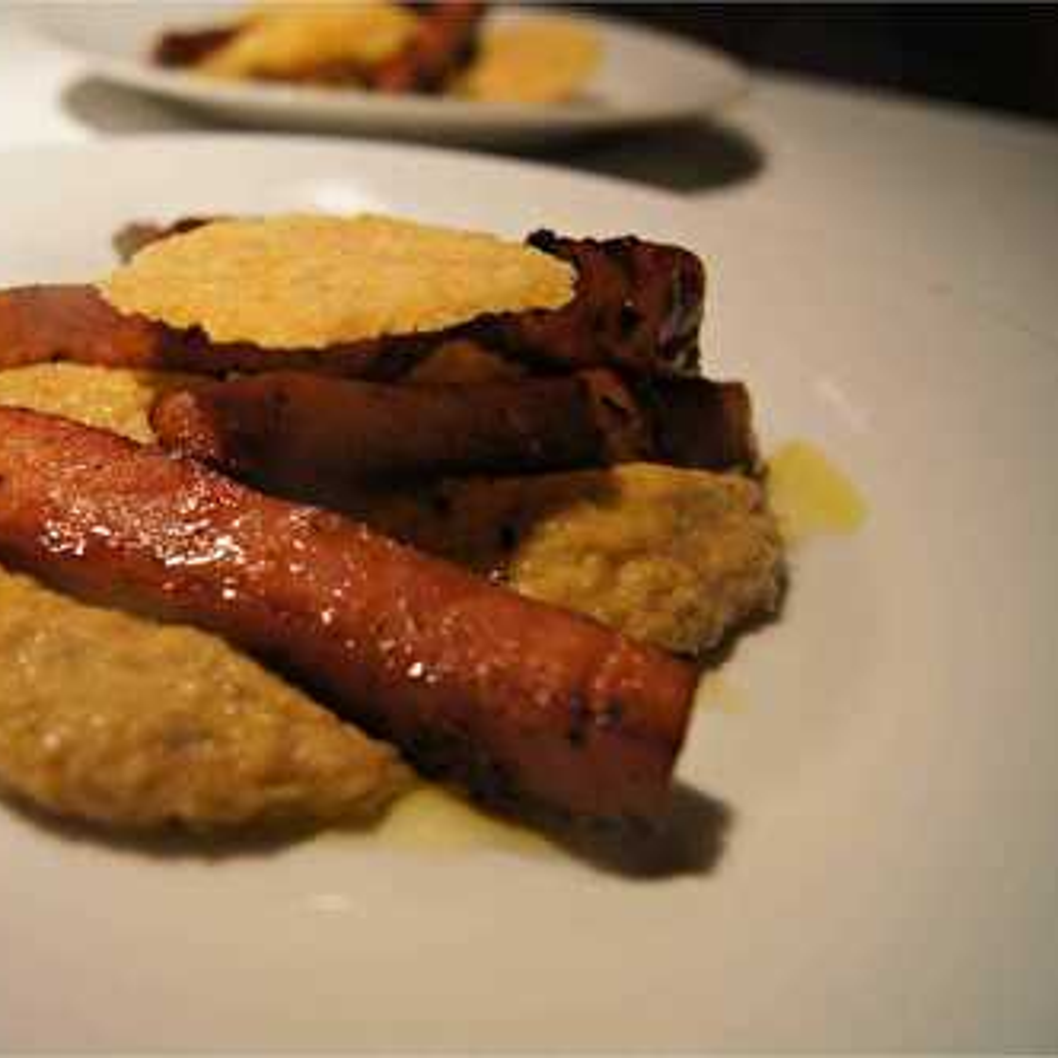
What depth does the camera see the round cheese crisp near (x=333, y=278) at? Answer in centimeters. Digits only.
32.5

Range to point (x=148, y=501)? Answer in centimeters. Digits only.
31.1

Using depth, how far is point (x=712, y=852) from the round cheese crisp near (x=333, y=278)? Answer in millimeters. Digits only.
105

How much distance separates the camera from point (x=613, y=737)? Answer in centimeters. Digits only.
28.2

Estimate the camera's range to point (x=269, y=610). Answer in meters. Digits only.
0.300

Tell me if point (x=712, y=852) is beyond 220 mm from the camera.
Yes.

